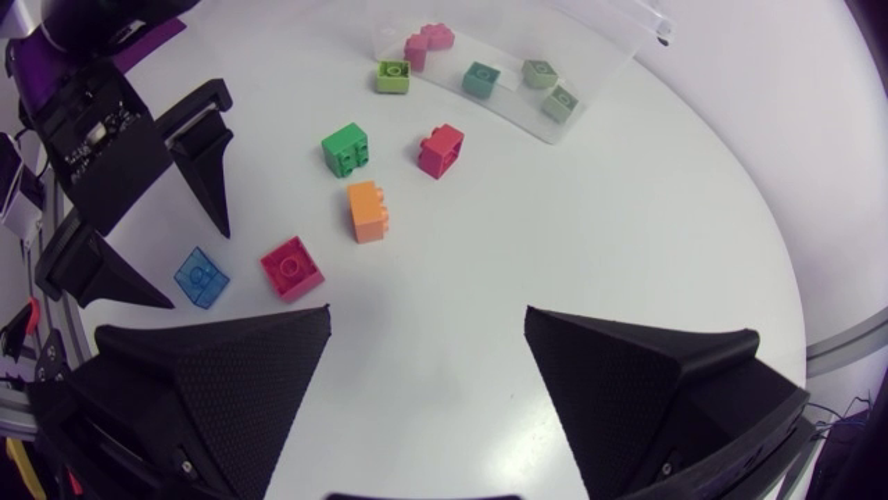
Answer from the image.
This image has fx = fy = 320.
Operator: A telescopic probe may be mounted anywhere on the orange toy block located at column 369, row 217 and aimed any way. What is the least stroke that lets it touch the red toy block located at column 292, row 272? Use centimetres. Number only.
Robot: 3.4
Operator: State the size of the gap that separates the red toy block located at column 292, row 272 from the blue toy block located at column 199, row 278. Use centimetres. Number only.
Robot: 3.3
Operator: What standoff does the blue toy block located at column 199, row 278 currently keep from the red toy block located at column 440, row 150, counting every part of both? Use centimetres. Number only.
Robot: 17.3
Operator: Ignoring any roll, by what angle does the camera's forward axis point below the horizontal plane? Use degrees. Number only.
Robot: 66
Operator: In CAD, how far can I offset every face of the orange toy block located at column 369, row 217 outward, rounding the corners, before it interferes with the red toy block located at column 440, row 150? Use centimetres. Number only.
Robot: 4.9
